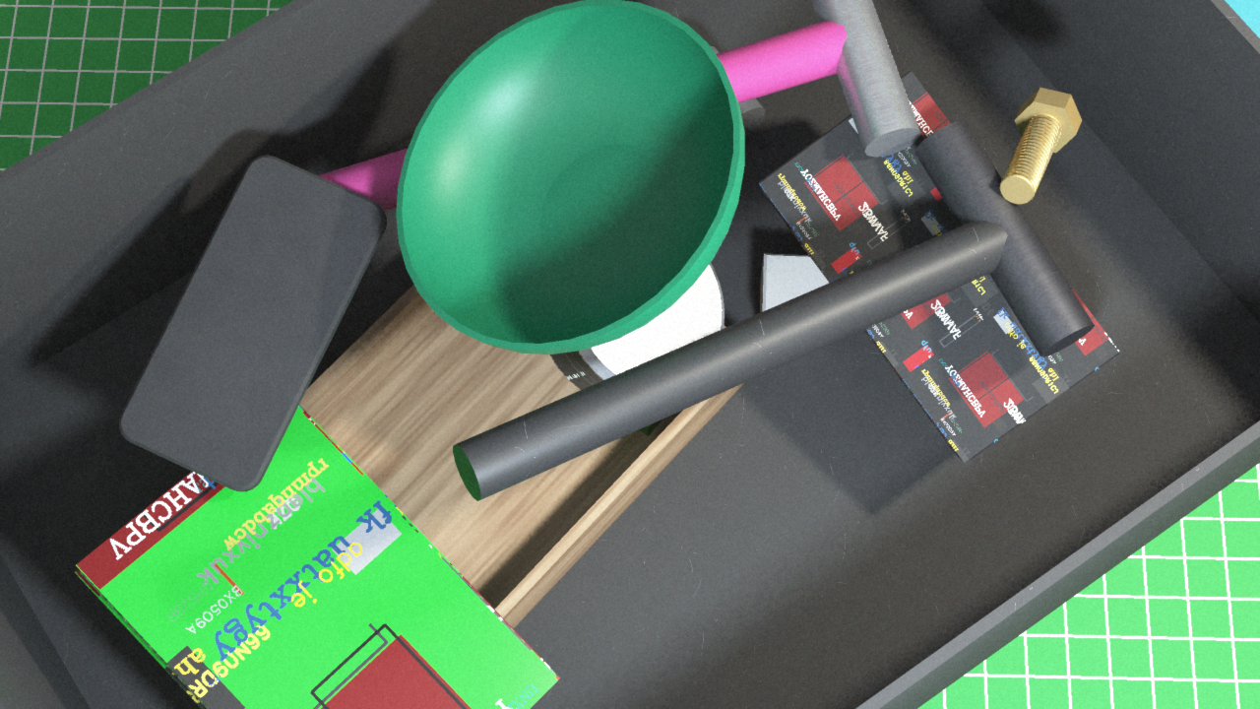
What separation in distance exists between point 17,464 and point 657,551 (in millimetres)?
325

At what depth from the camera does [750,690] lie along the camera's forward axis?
884 millimetres

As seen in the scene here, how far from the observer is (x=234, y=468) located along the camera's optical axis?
0.82 m

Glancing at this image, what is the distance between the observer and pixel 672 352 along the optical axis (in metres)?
0.77

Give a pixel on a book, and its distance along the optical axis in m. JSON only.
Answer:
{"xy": [307, 596], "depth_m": 0.830}

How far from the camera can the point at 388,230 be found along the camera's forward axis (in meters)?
0.97

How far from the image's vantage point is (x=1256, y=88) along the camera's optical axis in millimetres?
825

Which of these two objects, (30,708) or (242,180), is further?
(242,180)

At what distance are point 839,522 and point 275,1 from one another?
42.3 cm

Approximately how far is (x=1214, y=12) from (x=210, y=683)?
20.98 inches

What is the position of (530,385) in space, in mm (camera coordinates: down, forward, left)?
(16, 934, 51)

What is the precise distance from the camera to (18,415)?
0.94m

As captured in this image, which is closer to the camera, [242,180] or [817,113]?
[242,180]

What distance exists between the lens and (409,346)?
3.093 ft

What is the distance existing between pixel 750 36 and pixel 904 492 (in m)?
0.27

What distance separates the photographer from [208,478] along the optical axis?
0.82 metres

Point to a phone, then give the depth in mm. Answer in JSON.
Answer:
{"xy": [253, 323], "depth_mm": 835}

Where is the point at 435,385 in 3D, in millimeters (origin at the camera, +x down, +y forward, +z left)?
(16, 935, 99)

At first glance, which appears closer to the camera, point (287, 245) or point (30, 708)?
point (30, 708)
